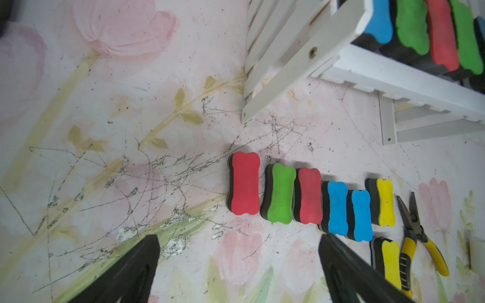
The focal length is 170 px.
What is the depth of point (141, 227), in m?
0.186
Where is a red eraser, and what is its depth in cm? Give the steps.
Position in the image: (244, 183)
Edge pixels: (229, 183), (258, 183)
Apparent size = 258 - 229 = 29 px
True size ≈ 3.6 cm
Distance from the camera = focal length · true size / apparent size = 170 · 3.6 / 29 = 21.1 cm
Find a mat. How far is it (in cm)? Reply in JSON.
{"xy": [105, 131], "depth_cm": 18.8}
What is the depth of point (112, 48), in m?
0.201
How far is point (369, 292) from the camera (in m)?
0.062
